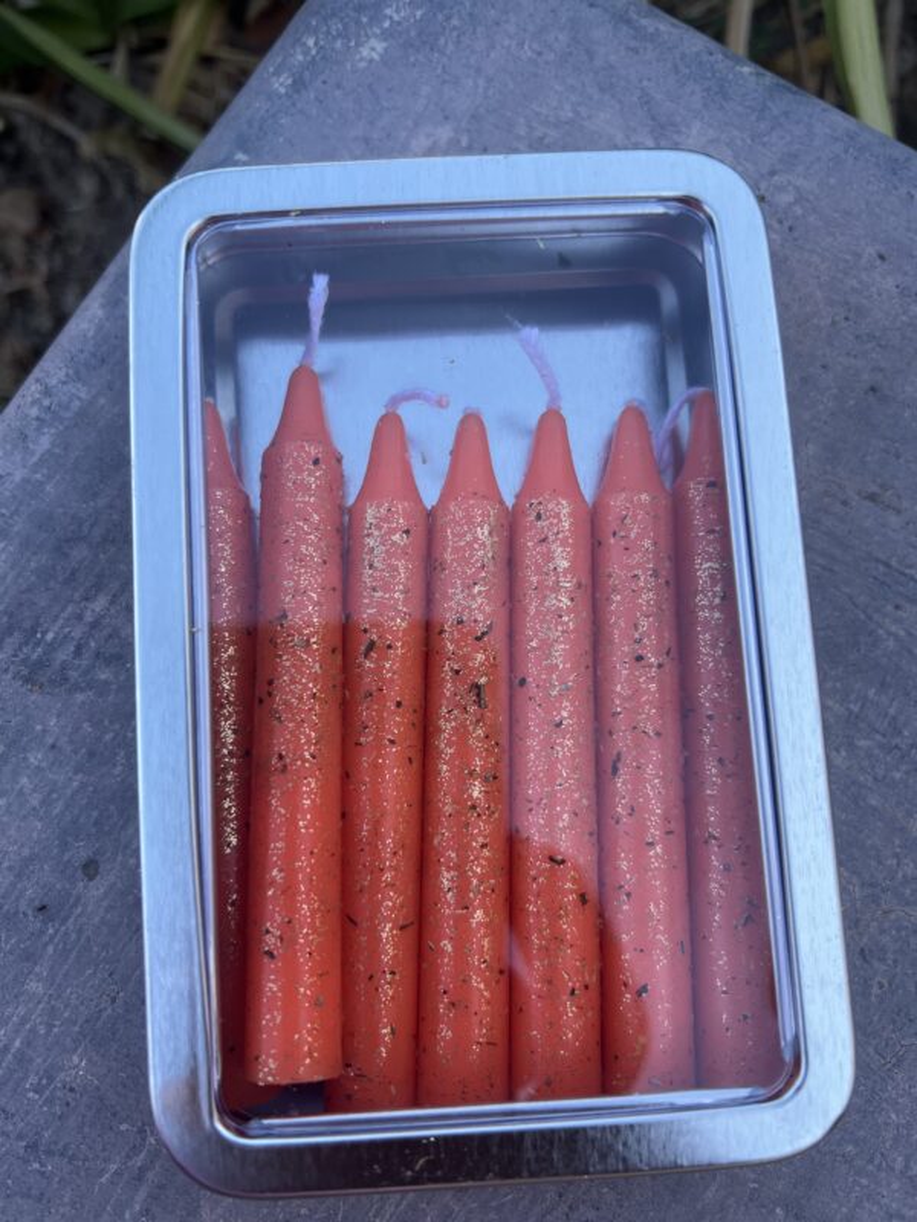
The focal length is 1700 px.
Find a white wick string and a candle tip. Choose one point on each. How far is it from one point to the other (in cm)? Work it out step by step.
White wick string: pixel (670, 434), depth ≈ 25.0 cm
Candle tip: pixel (388, 463), depth ≈ 24.4 cm
Difference across the image ≈ 4.1 cm
Depth difference = 25.0 − 24.4 = 0.6 cm
Distance = √(difference across the image² + depth difference²) = √(4.1² + 0.6²) = 4.1 cm
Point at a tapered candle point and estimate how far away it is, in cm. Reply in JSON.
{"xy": [703, 442], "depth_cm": 24.1}
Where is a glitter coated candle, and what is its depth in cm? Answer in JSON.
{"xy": [295, 756], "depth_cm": 23.1}
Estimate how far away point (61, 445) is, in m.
0.272
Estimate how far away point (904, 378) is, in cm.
27.1
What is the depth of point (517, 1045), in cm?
23.1
